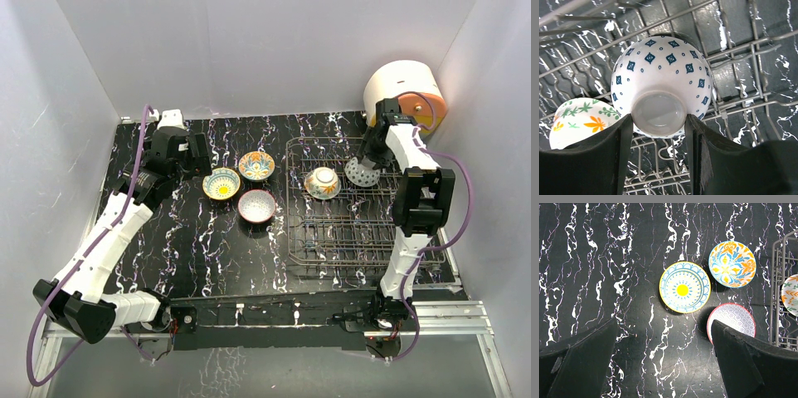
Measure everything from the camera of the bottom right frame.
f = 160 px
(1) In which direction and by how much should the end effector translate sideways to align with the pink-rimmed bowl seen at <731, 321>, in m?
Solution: Right 0.164 m.
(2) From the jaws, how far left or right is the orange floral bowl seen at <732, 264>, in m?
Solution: Right 0.184 m.
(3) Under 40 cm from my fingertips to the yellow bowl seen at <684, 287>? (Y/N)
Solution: Y.
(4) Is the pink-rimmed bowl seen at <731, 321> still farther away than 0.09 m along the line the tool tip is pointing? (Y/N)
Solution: Y.
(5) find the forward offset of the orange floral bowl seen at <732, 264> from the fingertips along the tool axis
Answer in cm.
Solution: Approx. 27.8 cm.
